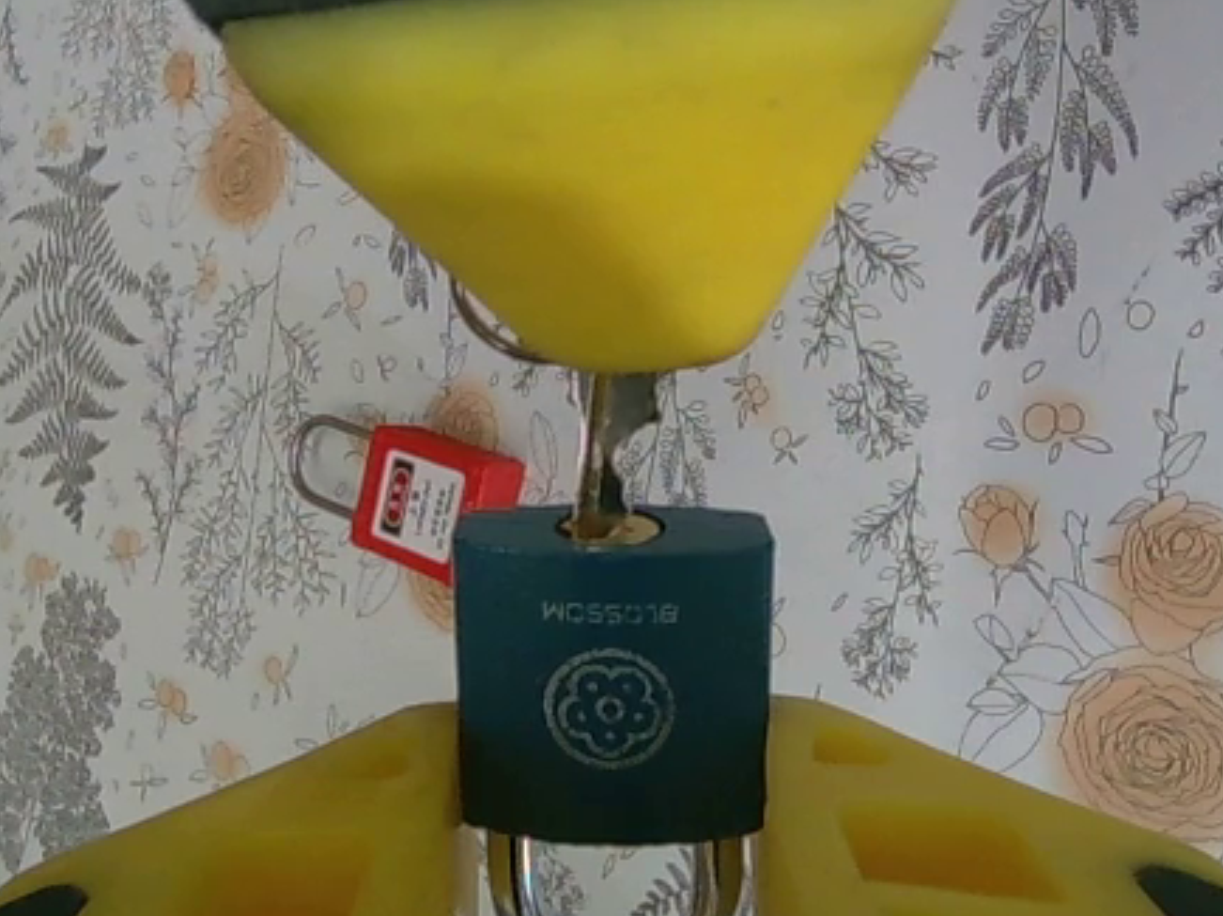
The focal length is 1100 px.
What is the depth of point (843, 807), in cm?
7.1
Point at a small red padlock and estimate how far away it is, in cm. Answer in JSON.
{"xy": [424, 480], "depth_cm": 32.4}
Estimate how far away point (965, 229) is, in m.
0.27
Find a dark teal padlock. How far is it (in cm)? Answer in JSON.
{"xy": [612, 658], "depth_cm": 8.2}
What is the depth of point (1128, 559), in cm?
24.3
